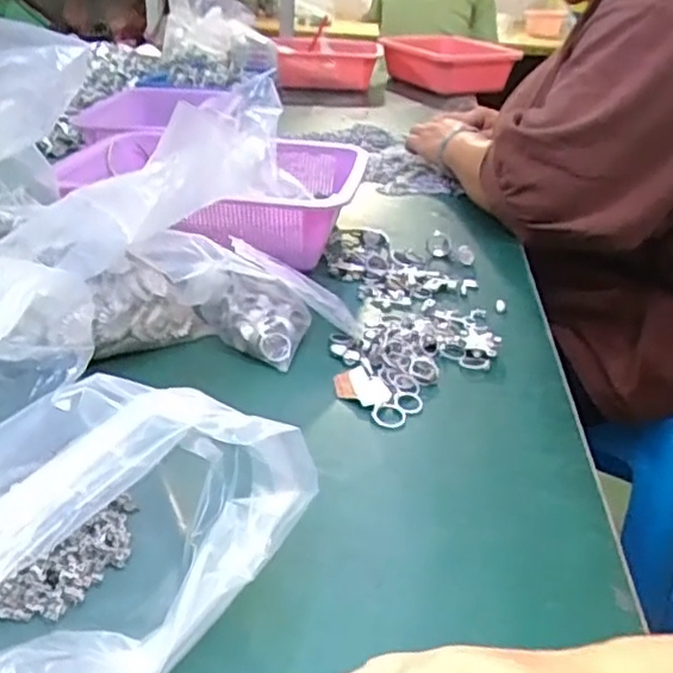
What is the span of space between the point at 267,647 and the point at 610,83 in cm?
57.2

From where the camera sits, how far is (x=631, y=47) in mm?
641

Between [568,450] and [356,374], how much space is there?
14.8 centimetres

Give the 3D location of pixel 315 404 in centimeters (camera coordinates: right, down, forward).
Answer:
(-1.5, 4.7, 48.6)

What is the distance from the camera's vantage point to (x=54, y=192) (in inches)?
24.41

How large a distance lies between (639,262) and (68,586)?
0.674m

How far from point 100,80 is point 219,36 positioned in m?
0.272

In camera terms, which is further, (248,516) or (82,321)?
(82,321)

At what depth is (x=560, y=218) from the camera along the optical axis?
0.710 meters

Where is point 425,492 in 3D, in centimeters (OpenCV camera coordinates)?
(5.2, 9.1, 41.9)

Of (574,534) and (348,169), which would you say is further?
(348,169)

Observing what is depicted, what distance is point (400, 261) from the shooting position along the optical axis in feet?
2.247

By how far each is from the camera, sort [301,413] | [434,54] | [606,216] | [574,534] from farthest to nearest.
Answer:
[434,54], [606,216], [301,413], [574,534]

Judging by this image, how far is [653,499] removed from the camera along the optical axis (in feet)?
3.250

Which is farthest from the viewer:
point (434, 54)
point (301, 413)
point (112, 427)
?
point (434, 54)

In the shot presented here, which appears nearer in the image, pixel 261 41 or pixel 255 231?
pixel 255 231

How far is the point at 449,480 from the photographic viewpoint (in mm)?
430

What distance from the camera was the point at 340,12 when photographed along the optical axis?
8.713ft

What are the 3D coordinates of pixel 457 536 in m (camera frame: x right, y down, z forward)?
(0.066, 0.109, 0.390)

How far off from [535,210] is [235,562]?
0.511m

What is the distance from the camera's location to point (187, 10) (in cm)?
141.0

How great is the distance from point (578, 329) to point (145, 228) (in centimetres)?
60.0

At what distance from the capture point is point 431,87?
142.4 centimetres
